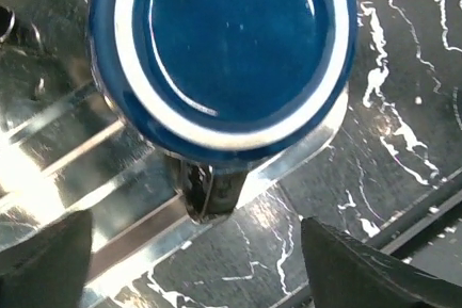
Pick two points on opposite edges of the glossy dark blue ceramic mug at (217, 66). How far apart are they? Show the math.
True size ≈ 7.7 cm
Opposite edges: (93, 66), (349, 66)
Apparent size = 349 - 93 = 256 px
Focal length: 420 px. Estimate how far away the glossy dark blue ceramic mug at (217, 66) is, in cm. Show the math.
Distance = focal length × true size / apparent size = 420 × 7.7 / 256 = 12.6 cm
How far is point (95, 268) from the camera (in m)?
0.208
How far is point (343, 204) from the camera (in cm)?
23.6
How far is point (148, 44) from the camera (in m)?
0.114
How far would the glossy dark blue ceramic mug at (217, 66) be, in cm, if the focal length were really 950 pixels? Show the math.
Distance = focal length × true size / apparent size = 950 × 7.7 / 256 = 28.6 cm
